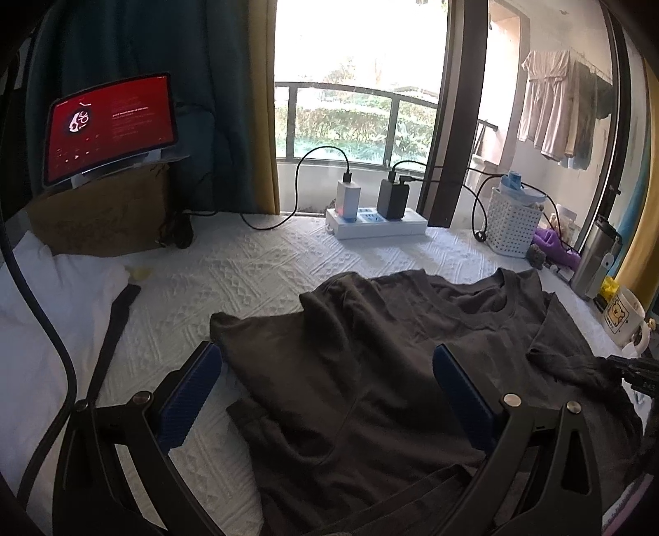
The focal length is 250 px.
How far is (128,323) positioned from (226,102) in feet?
1.13

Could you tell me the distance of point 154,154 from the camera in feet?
0.92

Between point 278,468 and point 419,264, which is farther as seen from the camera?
point 419,264

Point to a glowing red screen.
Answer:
(111,125)

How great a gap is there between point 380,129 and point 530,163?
1.49 metres

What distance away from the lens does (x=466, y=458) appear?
5.41 inches

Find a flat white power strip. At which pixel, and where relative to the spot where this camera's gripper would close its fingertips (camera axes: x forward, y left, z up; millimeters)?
[377,224], offset (292, -86, 117)

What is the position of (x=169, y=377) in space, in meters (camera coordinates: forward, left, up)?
(0.074, 0.058, -0.038)

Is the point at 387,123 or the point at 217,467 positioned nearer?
the point at 217,467

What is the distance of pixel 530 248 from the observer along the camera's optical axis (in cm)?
41.6

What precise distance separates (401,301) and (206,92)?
0.45 m

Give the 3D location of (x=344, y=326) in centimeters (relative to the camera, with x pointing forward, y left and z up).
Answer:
(24.4, -1.7, -5.2)

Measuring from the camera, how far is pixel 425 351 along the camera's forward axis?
231 millimetres

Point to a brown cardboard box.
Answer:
(103,210)

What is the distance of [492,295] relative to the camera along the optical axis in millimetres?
303

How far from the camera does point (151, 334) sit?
0.21 metres

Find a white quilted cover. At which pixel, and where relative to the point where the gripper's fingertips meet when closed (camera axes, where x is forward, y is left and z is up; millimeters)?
(255, 264), offset (202, 96, 47)

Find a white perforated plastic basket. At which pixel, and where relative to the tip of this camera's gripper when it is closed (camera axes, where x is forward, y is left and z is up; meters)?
[513, 222], offset (0.257, -0.362, 0.132)

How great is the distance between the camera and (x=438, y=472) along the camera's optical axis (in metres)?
0.13

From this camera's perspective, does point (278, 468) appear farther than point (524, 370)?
No

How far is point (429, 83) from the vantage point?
4.889 ft

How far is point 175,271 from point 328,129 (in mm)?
1770
